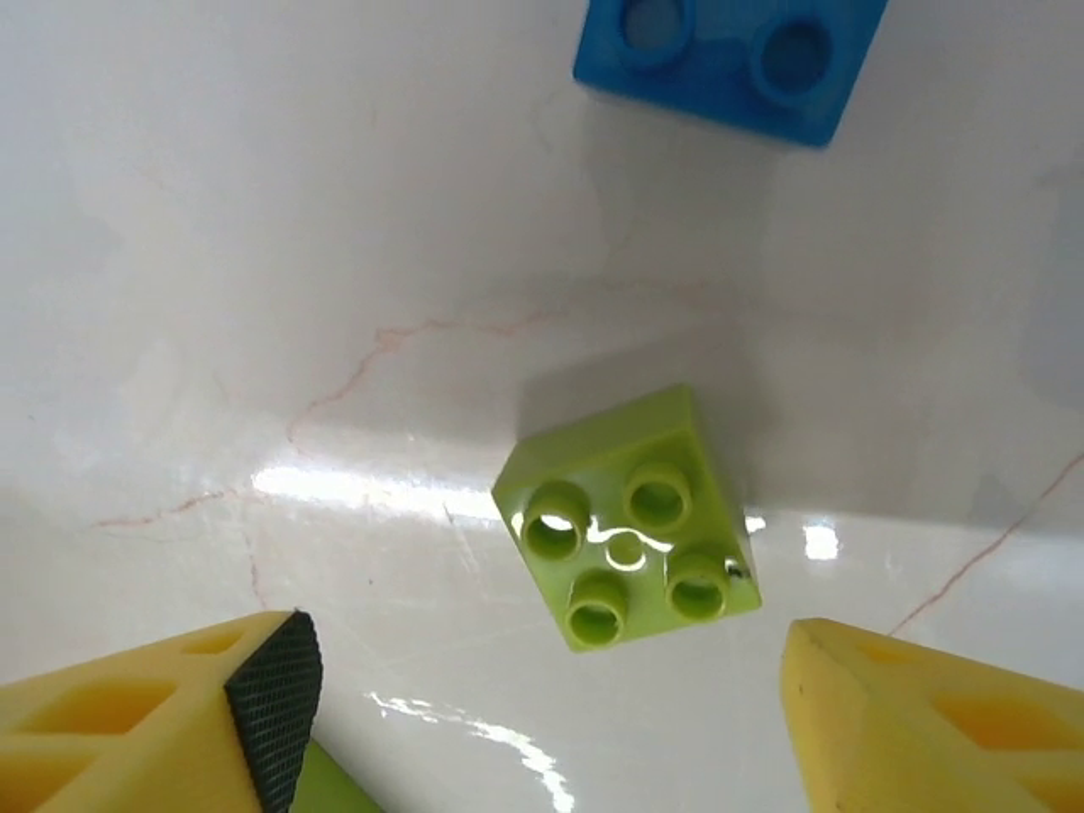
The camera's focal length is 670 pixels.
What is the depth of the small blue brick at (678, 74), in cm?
7.5
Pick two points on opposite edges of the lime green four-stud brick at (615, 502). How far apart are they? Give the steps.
Actual size ~ 3.6 cm
Edges: (586, 418), (661, 632)
Size in pixels = sqrt((661 - 586)**2 + (632 - 418)**2) = 227 px
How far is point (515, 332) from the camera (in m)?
0.111
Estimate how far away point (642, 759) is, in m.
0.138
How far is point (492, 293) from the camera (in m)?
0.109
